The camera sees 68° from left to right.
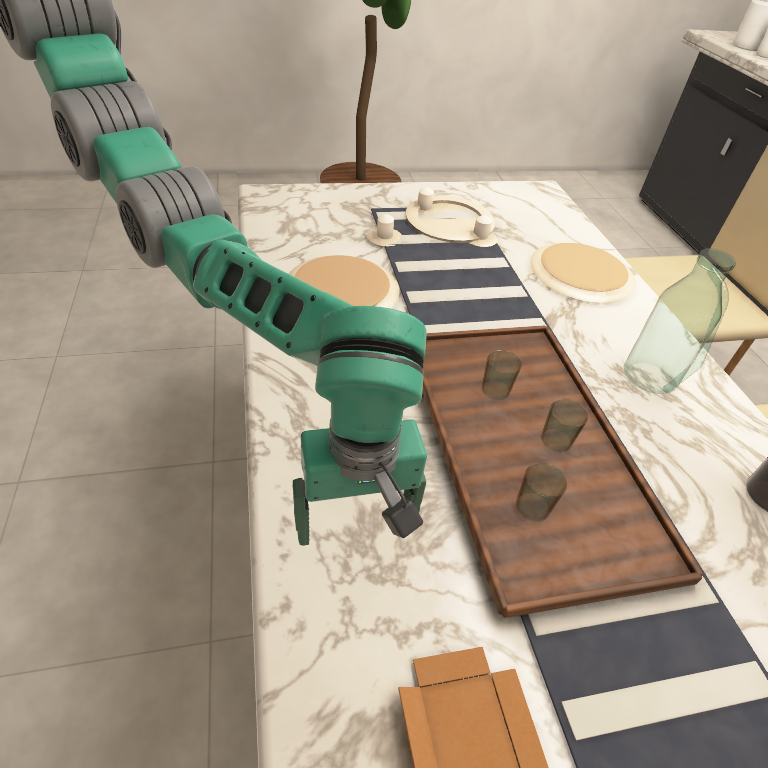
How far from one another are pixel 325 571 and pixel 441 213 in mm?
1152

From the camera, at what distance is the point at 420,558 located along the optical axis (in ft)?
2.87

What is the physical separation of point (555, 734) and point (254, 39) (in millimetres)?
3313

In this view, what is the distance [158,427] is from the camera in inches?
78.67

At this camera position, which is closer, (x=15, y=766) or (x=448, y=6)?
(x=15, y=766)

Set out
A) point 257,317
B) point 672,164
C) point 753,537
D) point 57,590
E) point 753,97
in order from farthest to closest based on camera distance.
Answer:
point 672,164
point 753,97
point 57,590
point 753,537
point 257,317

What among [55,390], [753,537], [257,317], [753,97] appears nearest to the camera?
[257,317]

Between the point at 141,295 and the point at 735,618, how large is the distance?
2.44 meters

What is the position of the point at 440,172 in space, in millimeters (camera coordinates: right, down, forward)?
(370, -1386, 3689)

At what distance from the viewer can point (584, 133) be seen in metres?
3.71

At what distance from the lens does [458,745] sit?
695mm

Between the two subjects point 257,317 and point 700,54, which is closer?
point 257,317

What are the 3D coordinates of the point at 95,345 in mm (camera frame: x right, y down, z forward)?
(-1163, -155, 2269)

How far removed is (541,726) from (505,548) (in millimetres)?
239

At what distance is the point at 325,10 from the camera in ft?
9.63

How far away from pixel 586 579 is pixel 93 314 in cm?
227.0

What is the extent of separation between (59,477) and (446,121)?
2.91 meters

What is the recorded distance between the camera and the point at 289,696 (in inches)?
28.46

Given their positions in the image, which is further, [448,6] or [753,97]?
[448,6]

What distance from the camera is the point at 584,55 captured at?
3.35m

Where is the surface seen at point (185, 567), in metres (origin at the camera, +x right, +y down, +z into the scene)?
(-0.578, 0.535, 1.640)

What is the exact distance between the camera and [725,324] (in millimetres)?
1899

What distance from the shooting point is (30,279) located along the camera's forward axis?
2.54m
